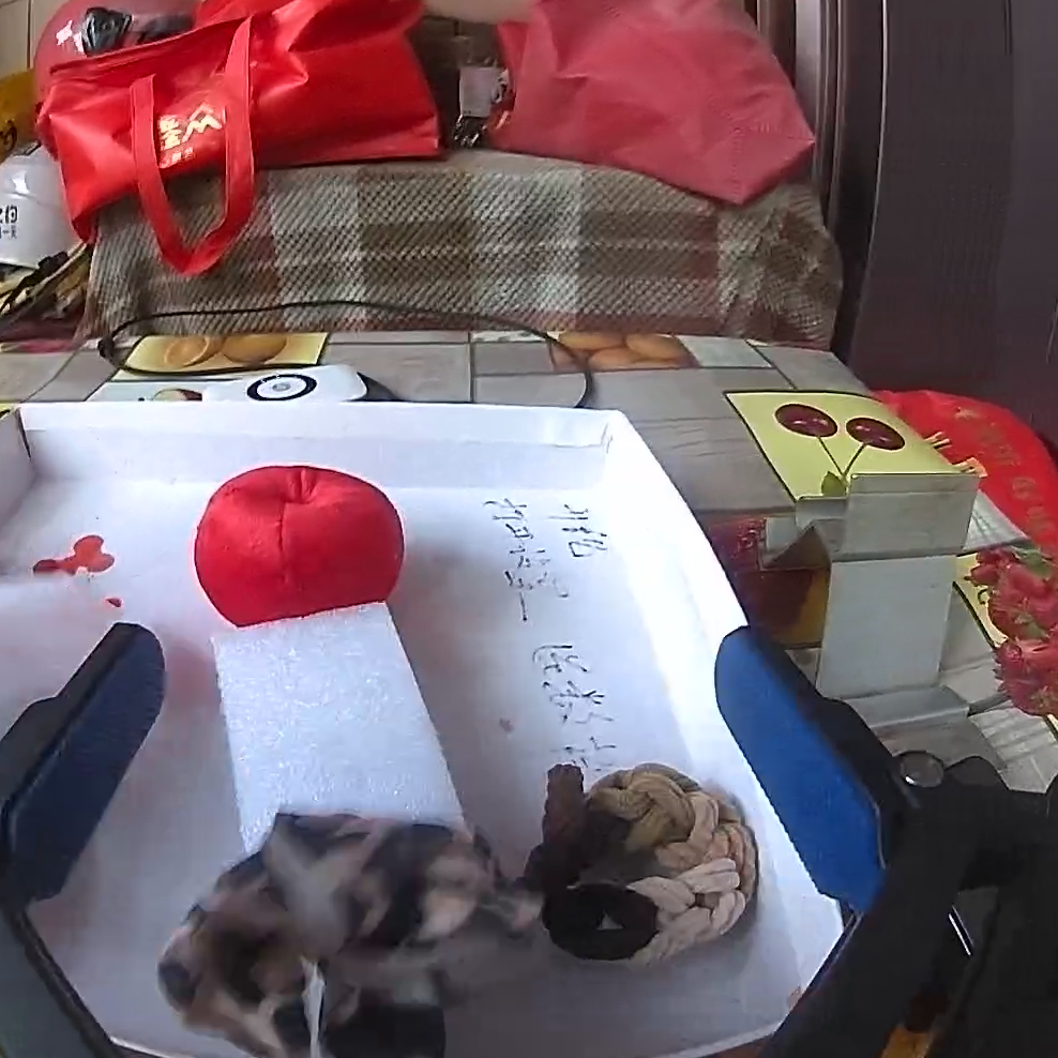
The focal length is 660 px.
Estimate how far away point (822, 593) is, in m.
0.231
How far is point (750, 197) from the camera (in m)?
0.465
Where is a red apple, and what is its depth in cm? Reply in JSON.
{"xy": [298, 542], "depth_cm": 18.7}
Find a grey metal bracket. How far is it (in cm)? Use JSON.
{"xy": [883, 569], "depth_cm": 17.8}
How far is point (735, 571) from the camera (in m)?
0.248
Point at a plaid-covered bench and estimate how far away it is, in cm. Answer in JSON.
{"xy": [467, 248], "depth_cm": 55.9}
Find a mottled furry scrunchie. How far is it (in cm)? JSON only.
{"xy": [339, 921], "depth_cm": 8.6}
